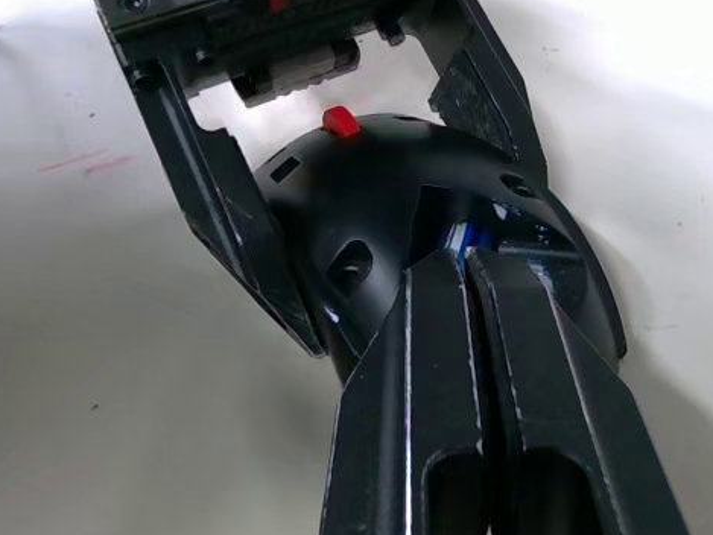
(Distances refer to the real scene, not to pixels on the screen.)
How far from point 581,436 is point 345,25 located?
12.2cm

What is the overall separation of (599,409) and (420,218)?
0.201 ft

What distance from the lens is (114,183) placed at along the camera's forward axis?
17.7 cm

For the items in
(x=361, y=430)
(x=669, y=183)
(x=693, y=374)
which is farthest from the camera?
(x=669, y=183)

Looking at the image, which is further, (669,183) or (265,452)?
(669,183)

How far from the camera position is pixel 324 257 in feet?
0.390

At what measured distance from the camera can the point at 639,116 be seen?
0.518 feet

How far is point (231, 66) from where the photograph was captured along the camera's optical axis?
0.140 meters

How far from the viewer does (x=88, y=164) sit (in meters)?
0.186

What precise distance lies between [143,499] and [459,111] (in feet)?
0.362

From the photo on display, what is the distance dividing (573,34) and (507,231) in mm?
113

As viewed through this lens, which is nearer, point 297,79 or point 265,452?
point 265,452

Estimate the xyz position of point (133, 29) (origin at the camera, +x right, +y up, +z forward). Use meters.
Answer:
(-0.044, 0.047, 0.117)

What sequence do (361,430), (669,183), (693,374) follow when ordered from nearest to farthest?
(361,430)
(693,374)
(669,183)

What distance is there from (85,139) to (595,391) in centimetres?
18.4

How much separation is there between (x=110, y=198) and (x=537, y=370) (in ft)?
0.472

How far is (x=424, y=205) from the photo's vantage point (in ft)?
0.381

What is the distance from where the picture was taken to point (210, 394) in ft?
0.401

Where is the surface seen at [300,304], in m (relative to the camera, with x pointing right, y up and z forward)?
(-0.011, -0.007, 0.119)

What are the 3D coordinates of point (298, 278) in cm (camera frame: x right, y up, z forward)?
(-1.2, -0.2, 12.1)

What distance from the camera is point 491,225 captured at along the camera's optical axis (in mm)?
116

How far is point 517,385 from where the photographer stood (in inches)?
2.44
